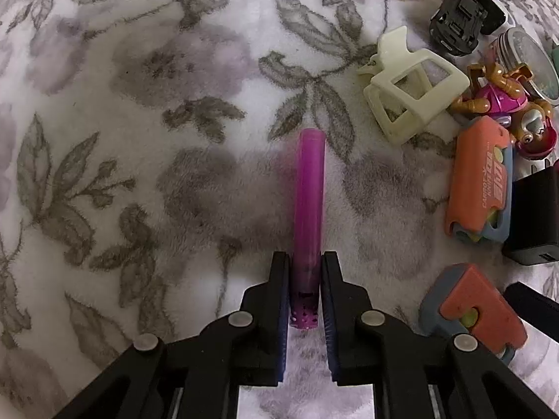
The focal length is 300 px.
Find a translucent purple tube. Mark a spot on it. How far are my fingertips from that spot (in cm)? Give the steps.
Where the fingertips would meet: pixel (300, 262), depth ≈ 13.1 cm
Translucent purple tube: pixel (306, 272), depth ≈ 11.1 cm
Ahead = object depth - fingertip depth = 11.1 - 13.1 = -2.0 cm
Right of the fingertips ≈ 0.2 cm
Down from the fingertips ≈ -0.1 cm
Straight-line distance = sqrt(ahead^2 + right^2 + down^2) = sqrt((-2.0)^2 + 0.2^2 + (-0.1)^2) = 2.0 cm
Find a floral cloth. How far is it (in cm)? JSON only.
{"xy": [119, 65], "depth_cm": 12.8}
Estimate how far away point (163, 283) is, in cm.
11.1
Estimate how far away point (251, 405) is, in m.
0.105
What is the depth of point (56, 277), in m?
0.099
